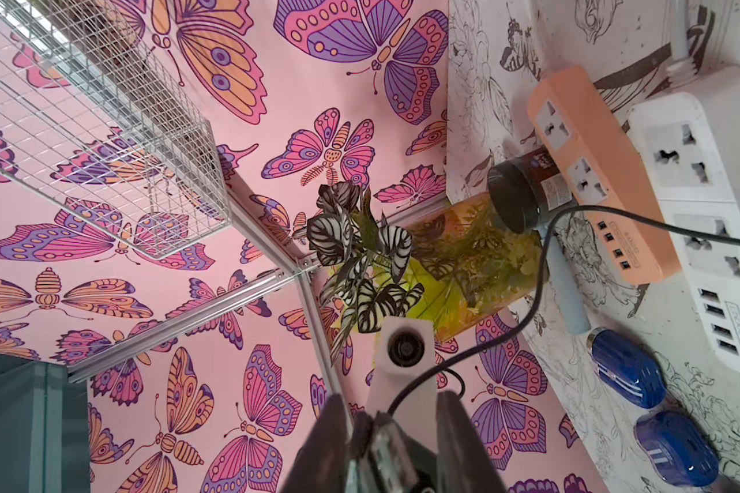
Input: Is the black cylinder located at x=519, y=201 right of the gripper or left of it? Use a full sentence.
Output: To reach the black cylinder located at x=519, y=201, the hand has to go right.
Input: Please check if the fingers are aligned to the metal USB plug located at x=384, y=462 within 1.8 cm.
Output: no
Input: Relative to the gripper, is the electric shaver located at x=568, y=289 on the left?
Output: no
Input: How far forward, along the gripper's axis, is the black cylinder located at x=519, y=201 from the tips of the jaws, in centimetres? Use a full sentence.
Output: The gripper's remaining advance to be level with the black cylinder located at x=519, y=201 is 26.3 cm.
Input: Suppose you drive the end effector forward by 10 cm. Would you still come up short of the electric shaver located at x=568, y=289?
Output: yes
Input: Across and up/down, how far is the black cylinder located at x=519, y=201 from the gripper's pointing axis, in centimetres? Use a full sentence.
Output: In the tool frame, pointing the fingers straight at the black cylinder located at x=519, y=201 calls for a shift of 12.0 cm to the right and 8.0 cm down.
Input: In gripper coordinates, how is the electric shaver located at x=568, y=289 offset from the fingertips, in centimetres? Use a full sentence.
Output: The hand-frame displacement from the fingertips to the electric shaver located at x=568, y=289 is 19.6 cm to the right, 19.2 cm down and 28.3 cm forward.
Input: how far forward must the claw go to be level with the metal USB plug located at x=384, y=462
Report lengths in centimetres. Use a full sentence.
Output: Projected onto the approach axis, the distance from the fingertips to the metal USB plug located at x=384, y=462 comes to 1.4 cm.
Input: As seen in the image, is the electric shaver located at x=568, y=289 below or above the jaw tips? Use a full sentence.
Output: In the image, the electric shaver located at x=568, y=289 is above the jaw tips.
